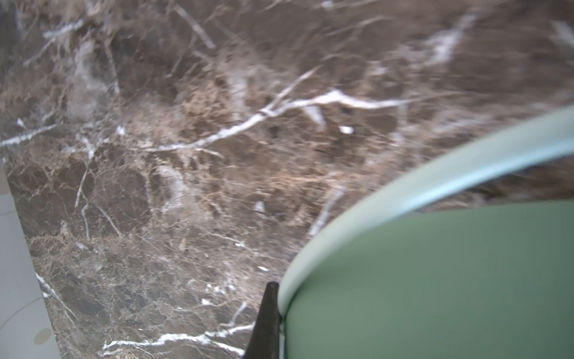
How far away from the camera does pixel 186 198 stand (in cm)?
17.3

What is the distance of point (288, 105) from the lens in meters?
0.141

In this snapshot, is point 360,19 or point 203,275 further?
point 203,275

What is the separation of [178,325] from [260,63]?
23.7 cm

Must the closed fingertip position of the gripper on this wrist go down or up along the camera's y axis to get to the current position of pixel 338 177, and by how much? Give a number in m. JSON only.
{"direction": "up", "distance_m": 0.053}

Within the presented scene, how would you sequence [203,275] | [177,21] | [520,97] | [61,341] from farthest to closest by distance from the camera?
[61,341] → [203,275] → [177,21] → [520,97]

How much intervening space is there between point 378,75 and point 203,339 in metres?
0.258

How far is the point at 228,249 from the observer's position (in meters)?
0.172

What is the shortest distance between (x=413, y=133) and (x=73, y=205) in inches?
12.24

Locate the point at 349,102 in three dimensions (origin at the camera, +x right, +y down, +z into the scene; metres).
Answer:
(0.043, -0.048, 0.132)

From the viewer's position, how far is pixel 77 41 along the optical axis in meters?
0.170

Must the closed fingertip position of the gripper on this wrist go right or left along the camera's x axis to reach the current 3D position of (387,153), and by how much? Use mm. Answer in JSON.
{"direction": "right", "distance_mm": 68}

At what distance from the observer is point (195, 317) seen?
0.635 feet

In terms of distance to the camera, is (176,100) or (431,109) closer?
(431,109)

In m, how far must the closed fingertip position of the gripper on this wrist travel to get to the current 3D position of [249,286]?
0.092

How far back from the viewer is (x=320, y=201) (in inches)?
5.80

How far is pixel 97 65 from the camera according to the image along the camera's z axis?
0.557ft

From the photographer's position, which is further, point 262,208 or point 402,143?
point 262,208

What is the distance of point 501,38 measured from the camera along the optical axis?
0.110 metres

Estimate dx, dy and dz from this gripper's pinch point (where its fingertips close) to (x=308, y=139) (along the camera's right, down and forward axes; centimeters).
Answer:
(1.7, -7.8, 4.8)

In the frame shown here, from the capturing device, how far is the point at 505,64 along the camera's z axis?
0.365 feet

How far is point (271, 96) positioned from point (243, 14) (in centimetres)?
5.4

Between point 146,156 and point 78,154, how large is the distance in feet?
0.255

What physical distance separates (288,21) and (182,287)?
0.224m

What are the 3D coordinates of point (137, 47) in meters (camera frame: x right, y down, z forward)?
(-0.117, -0.098, 0.159)

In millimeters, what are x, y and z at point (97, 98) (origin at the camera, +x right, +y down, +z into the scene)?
(-164, -67, 176)

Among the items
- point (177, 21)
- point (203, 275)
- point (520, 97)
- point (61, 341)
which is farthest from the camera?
point (61, 341)
